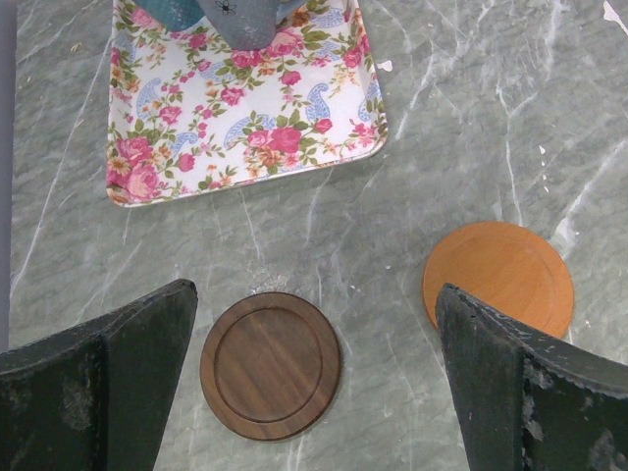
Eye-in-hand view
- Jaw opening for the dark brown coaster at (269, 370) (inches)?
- 3.5 in or so.
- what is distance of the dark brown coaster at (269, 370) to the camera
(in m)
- About 0.264 m from the camera.
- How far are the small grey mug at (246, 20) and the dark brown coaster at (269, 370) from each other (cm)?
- approx 25.7 cm
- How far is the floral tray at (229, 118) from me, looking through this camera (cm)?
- I'd estimate 33.7 cm.
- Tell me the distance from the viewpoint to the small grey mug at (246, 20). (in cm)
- 32.2 cm from the camera.
